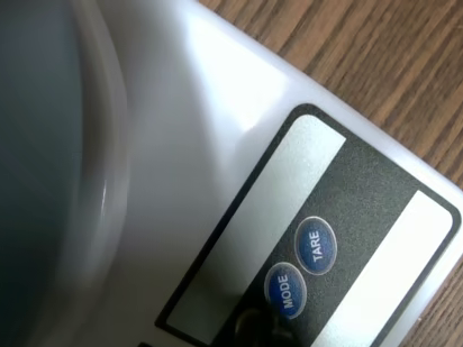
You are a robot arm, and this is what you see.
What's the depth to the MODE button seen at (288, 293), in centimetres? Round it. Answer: 10 centimetres
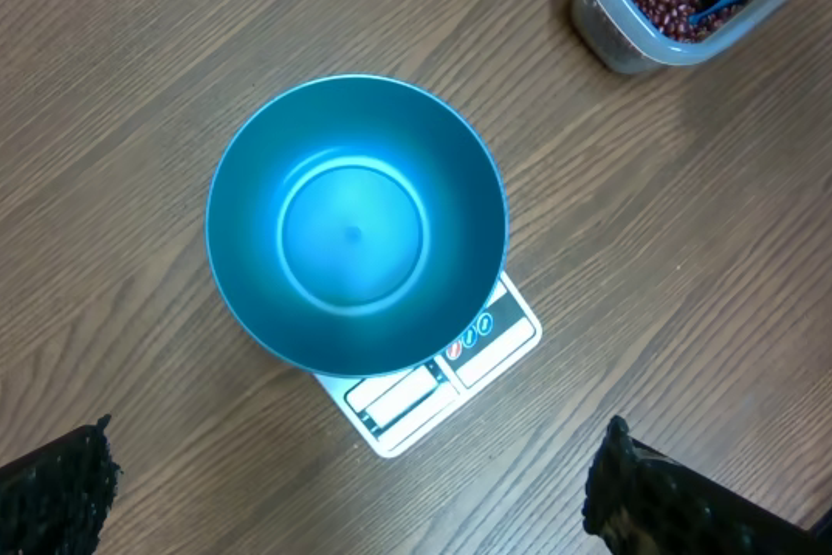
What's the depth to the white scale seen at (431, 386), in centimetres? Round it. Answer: 36 centimetres
